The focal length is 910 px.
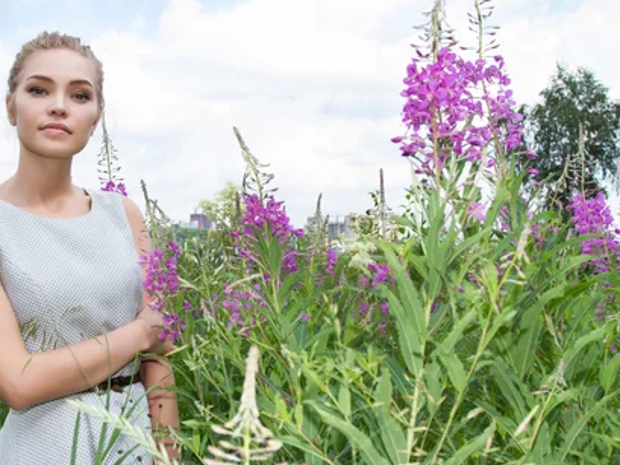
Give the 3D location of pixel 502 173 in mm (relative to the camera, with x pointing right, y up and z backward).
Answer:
(498, 153, -2379)

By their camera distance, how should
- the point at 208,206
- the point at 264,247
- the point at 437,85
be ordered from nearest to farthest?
the point at 437,85 → the point at 264,247 → the point at 208,206

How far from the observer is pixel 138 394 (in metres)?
2.93

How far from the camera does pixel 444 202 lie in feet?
6.59

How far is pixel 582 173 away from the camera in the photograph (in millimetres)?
4646

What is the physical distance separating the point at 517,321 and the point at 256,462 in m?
0.68

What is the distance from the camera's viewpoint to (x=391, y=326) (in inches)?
103

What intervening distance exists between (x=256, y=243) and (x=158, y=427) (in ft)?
2.24

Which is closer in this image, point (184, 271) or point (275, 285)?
point (275, 285)

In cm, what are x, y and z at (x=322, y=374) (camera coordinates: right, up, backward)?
(3, -32, -206)

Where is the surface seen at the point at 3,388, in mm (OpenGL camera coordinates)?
(-898, -458, -2617)

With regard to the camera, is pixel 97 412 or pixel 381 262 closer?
pixel 97 412

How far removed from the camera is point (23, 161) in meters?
3.08

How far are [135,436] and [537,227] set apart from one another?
6.45ft

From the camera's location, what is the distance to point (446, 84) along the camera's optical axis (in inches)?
93.3

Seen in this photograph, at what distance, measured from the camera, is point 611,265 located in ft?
13.4

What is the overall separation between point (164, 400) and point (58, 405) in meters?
0.34

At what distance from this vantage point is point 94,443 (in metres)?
2.86

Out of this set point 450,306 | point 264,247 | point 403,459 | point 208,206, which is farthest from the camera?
point 208,206

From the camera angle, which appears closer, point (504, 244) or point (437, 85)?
point (504, 244)

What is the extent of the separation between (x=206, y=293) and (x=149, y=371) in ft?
1.72

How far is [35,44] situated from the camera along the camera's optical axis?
3.19 meters

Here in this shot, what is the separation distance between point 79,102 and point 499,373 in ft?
5.99
